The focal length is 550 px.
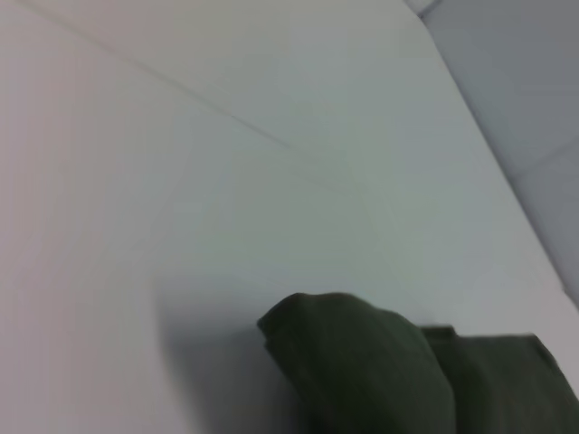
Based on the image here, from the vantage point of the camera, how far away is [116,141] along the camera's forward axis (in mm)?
258

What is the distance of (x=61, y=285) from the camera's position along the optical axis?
198mm

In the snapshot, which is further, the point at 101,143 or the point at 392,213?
the point at 392,213

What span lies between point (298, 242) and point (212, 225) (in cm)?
6.9

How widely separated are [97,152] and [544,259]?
27.58 inches

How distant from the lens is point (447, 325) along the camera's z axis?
16.33 inches

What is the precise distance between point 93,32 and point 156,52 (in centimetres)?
4.2

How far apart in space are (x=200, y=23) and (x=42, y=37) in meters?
0.147

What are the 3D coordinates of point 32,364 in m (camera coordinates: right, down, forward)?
(-0.079, 0.045, 0.175)

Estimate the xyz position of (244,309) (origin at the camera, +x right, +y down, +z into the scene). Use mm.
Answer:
(-18, 42, 262)

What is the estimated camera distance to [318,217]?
1.195ft

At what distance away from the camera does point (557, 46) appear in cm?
88.1

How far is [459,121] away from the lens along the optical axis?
2.792 feet

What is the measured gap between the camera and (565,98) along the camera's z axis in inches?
33.71

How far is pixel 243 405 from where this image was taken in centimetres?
23.0

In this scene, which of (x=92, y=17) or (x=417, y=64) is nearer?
(x=92, y=17)
